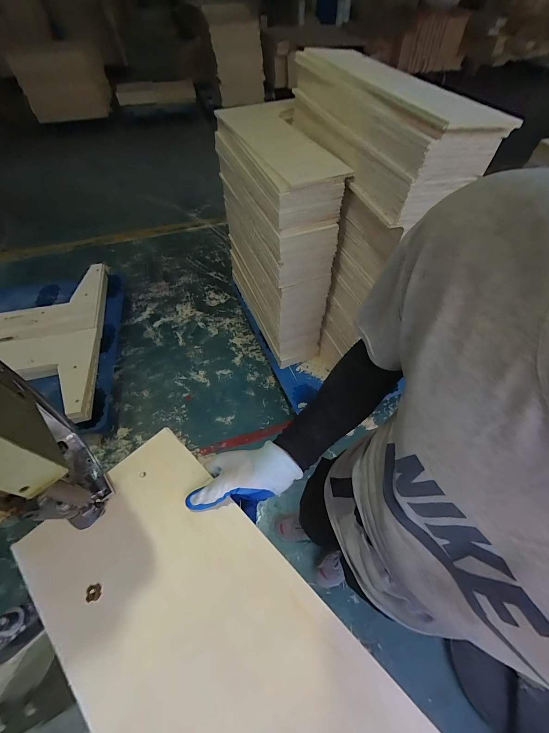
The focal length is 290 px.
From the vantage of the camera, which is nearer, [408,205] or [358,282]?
[408,205]

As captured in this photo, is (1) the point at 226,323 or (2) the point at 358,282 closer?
(2) the point at 358,282

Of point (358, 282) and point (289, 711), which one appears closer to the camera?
point (289, 711)

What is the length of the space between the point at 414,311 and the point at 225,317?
1.80 meters

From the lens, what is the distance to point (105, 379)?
1.60 m

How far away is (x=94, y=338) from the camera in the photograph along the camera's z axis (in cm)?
165.2

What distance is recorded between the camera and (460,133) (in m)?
0.66

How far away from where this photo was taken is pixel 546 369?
169 mm

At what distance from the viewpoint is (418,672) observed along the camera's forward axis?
1006 millimetres

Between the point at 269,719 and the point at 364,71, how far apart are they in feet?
4.82

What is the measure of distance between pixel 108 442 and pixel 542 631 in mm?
1677

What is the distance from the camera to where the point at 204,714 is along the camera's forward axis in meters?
0.28

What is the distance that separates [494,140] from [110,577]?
110.3cm

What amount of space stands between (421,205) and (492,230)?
2.301ft

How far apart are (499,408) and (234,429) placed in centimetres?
140.1

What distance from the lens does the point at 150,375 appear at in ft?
5.64

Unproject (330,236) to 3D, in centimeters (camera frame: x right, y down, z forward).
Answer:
(19.3, -45.0, 101.7)

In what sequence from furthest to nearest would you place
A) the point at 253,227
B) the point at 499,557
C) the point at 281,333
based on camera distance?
the point at 281,333 > the point at 253,227 > the point at 499,557

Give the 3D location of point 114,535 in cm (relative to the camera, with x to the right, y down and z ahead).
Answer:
(-19.7, 20.7, 36.0)

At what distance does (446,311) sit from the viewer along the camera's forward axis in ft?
0.72

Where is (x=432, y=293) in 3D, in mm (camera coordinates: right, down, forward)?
(125, -58, 233)

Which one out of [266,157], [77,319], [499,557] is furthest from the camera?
[77,319]

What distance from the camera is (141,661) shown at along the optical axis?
296 mm
